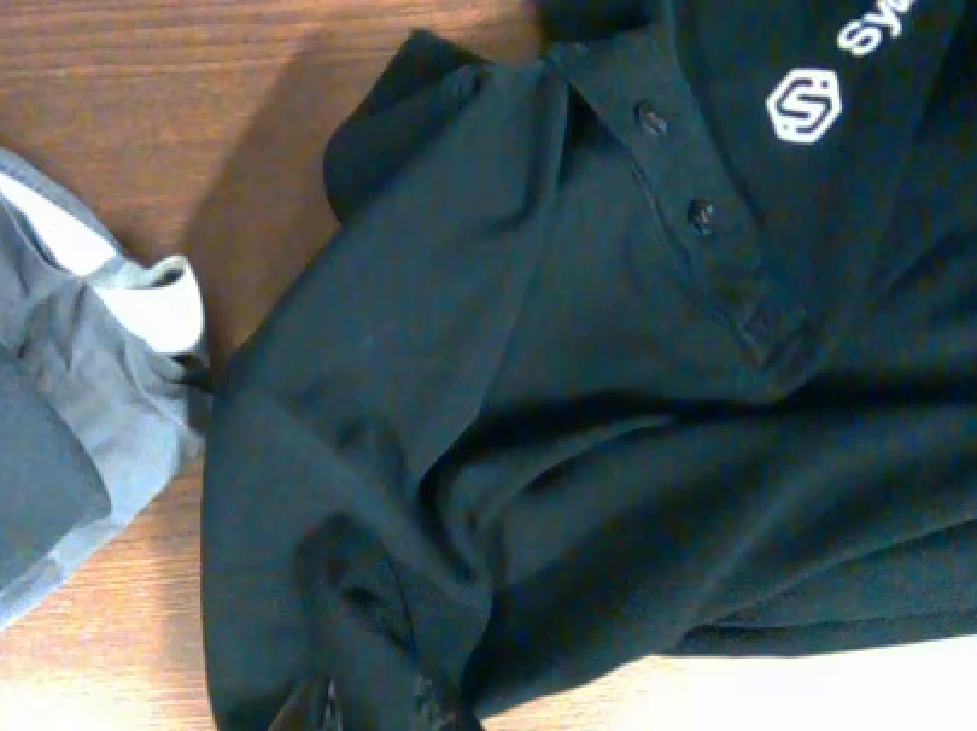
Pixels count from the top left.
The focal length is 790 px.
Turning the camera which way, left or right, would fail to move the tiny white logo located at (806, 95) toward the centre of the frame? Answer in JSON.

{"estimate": "left"}

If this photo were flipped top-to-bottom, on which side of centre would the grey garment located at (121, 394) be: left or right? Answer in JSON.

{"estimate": "left"}

